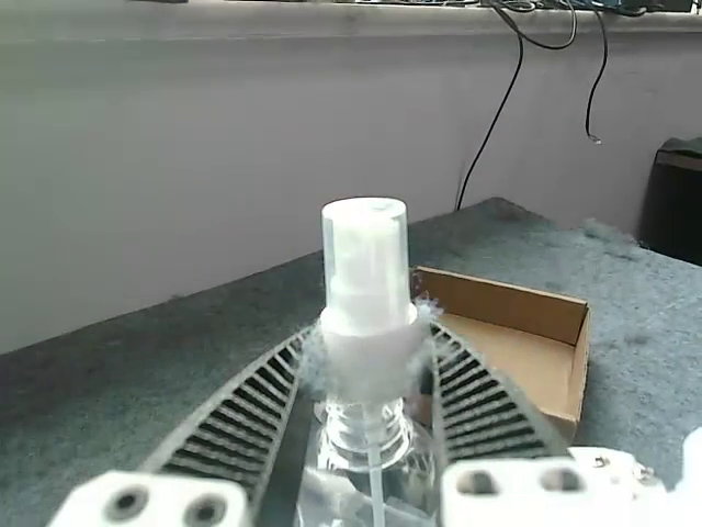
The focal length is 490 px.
**What's the as-the-crow-flies distance from the point at (290, 273) to the point at (230, 452)?
A. 88.4 inches
B. 41.3 inches
C. 9.0 inches
D. 19.3 inches**
D

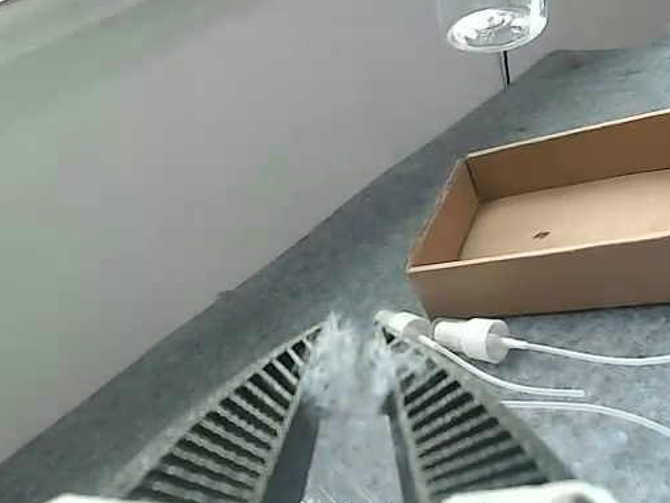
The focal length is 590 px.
**What's the as-the-crow-flies distance from the point at (530, 233) to the point at (344, 482)?
A. 18.6 inches
B. 8.5 inches**
B

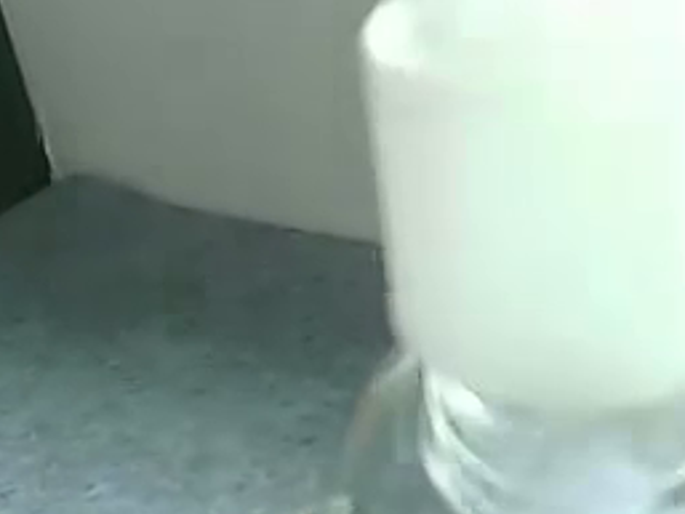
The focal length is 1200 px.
**What's the as-the-crow-flies distance from the point at (190, 272) to the point at (30, 113)?
A. 8.5 inches
B. 4.2 inches
C. 17.3 inches**
A

